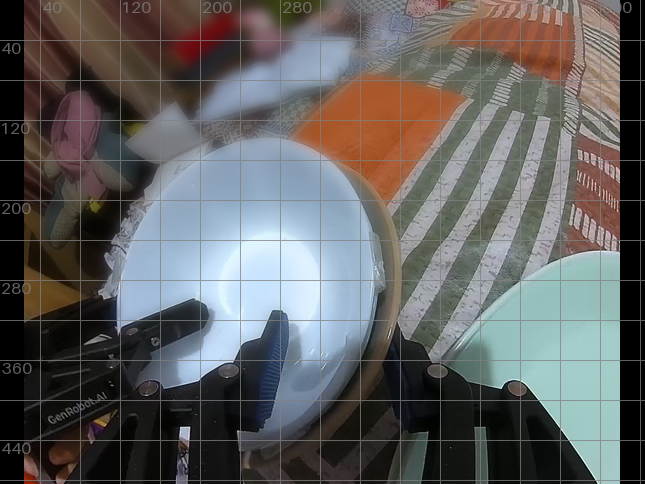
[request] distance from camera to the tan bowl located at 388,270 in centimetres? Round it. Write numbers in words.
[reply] Nine centimetres
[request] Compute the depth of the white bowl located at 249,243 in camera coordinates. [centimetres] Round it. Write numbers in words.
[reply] Sixteen centimetres
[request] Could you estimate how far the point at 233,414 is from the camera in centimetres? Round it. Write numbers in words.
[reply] Six centimetres
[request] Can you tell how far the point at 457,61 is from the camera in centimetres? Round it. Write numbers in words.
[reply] Twenty-three centimetres
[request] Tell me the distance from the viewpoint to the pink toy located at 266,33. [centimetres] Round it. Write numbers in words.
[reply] Seventy centimetres
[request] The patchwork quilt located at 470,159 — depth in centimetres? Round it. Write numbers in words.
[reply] Sixteen centimetres
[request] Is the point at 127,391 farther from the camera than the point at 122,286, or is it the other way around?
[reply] The point at 122,286
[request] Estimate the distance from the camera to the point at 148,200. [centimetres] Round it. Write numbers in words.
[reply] Fifty-eight centimetres
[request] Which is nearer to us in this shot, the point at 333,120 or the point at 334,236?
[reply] The point at 334,236
